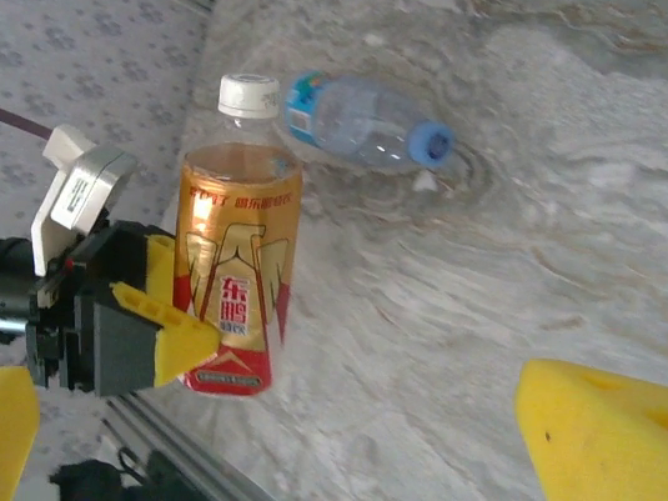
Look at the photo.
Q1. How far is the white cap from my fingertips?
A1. 170 millimeters

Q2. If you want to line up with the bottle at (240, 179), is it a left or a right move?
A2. Left

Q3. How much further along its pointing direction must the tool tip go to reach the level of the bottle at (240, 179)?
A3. 153 millimeters

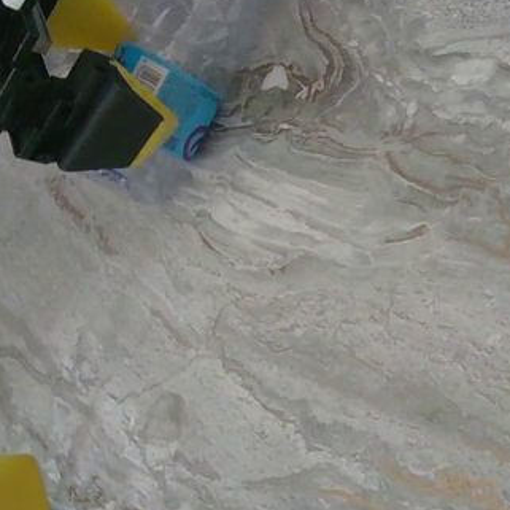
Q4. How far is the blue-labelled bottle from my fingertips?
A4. 357 millimeters

